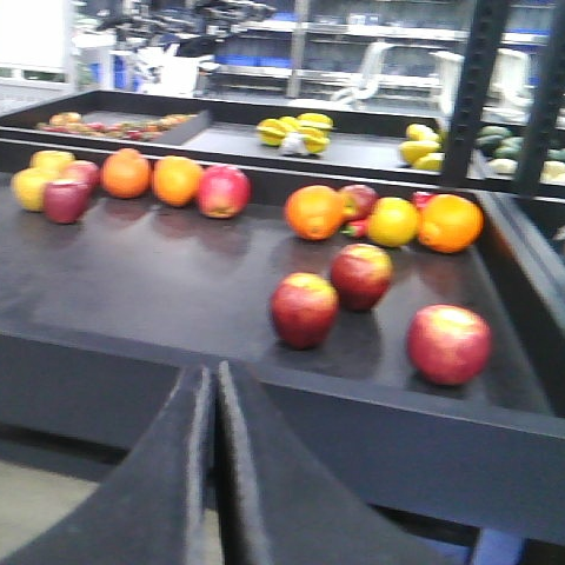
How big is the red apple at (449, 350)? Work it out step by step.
True size ≈ 8.0 cm
Opposite edges: (449, 305), (449, 384)
Size in the image = 384 − 305 = 79 px
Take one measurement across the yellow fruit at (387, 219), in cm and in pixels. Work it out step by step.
True size ≈ 7.8 cm
Opposite edges: (372, 212), (416, 234)
Size in the image = √((416 − 372)² + (234 − 212)²) = 49 px
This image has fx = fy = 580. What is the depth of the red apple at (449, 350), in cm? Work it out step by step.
Depth = focal length × true size ÷ size in the image = 580 × 8.0 ÷ 79 = 58.7 cm
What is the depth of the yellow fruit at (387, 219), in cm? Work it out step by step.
Depth = focal length × true size ÷ size in the image = 580 × 7.8 ÷ 49 = 92.3 cm
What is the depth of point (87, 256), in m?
0.872
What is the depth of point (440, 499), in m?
0.471
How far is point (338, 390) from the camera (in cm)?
46.8
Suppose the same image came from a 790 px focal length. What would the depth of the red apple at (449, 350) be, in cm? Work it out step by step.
Depth = focal length × true size ÷ size in the image = 790 × 8.0 ÷ 79 = 80.0 cm
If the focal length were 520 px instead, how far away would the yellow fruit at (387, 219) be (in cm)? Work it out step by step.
Depth = focal length × true size ÷ size in the image = 520 × 7.8 ÷ 49 = 82.8 cm
